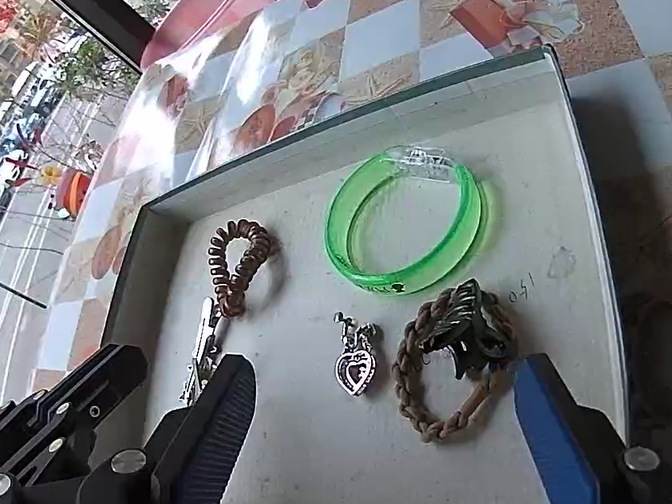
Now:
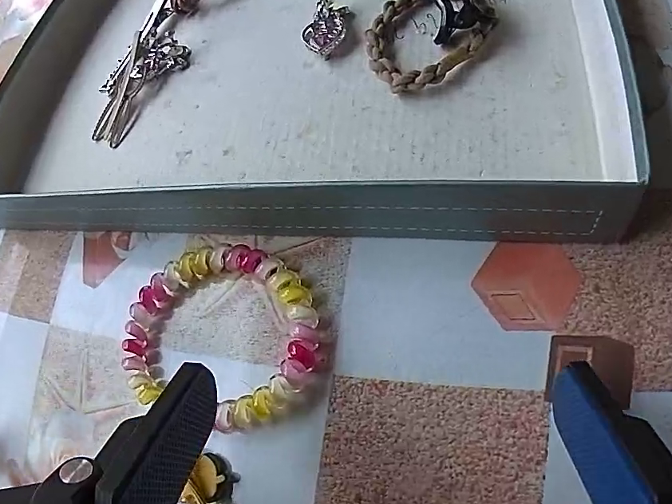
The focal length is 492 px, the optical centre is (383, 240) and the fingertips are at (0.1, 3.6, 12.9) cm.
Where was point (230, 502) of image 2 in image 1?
out of view
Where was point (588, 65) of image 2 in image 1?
[615, 388]
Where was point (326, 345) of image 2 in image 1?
out of view
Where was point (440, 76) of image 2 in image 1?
[463, 423]
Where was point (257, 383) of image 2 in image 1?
out of view
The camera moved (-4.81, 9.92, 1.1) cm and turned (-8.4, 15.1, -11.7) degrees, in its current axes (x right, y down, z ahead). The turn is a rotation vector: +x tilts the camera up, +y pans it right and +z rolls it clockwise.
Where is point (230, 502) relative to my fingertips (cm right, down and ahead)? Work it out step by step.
In image 1: out of view, so can't triangulate
Estimated depth ≈ 12.9 cm
Right of the camera ≈ -4.6 cm
Down from the camera ≈ 8.0 cm
Offset = (right, down, depth) - fingertips = (-4.6, 8.0, 12.9) - (0.1, 3.6, 12.9) = (-4.7, 4.4, 0.0) cm
Between the fingers? no
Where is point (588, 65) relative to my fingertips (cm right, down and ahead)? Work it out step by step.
In image 1: (615, 388)
Lens distortion: too large to triangulate
Estimated depth ≈ 16.4 cm
Right of the camera ≈ 7.7 cm
Down from the camera ≈ -6.5 cm
Offset = (right, down, depth) - fingertips = (7.7, -6.5, 16.4) - (0.1, 3.6, 12.9) = (7.6, -10.1, 3.5) cm
Between the fingers? no
